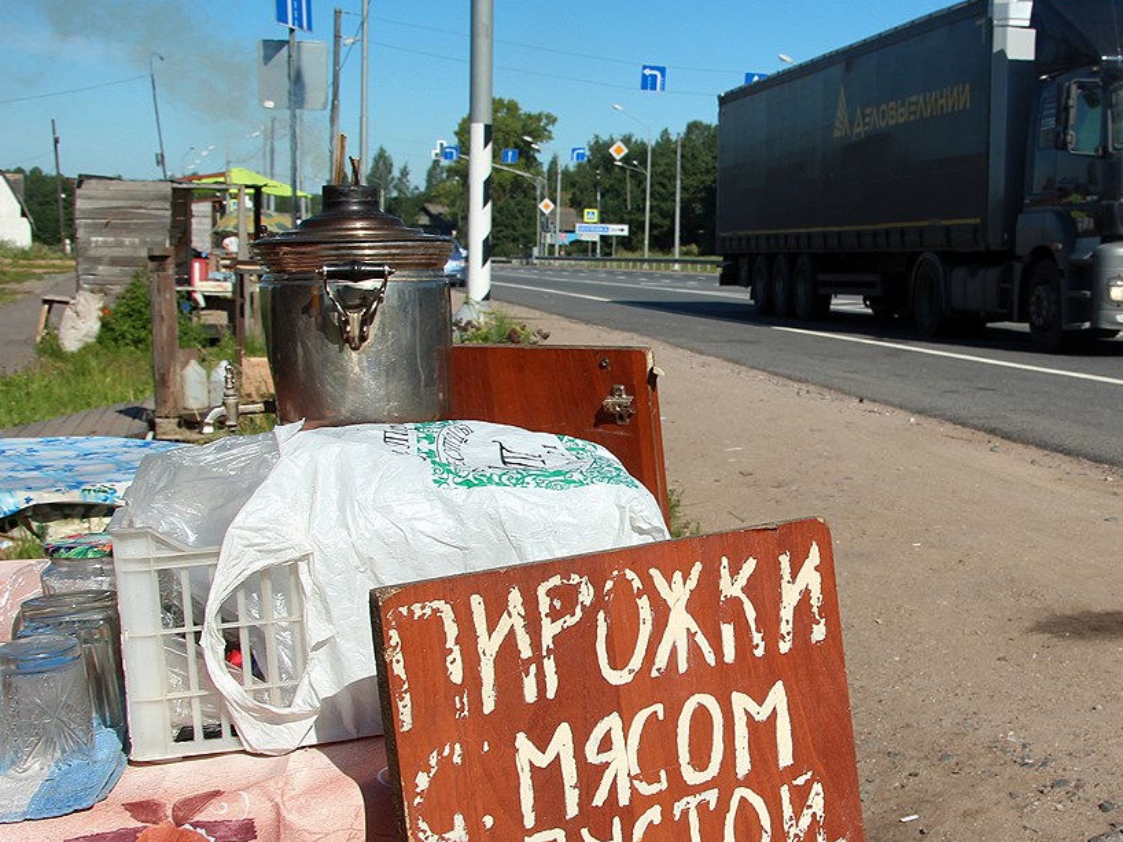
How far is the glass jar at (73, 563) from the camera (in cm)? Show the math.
Endpoints: (41, 573), (114, 572)
Physical span ≈ 14.3 cm
Apparent span = √((114 - 41)² + (573 - 572)²) = 73 px
Focal length ≈ 1410 px
Distance from the camera = focal length × physical span / apparent span = 1410 × 14.3 / 73 = 276.2 cm
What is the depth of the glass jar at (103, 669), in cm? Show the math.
Endpoints: (106, 590), (107, 727)
Physical span ≈ 23.3 cm
Apparent span = √((107 - 106)² + (727 - 590)²) = 137 px
Distance from the camera = focal length × physical span / apparent span = 1410 × 23.3 / 137 = 239.8 cm
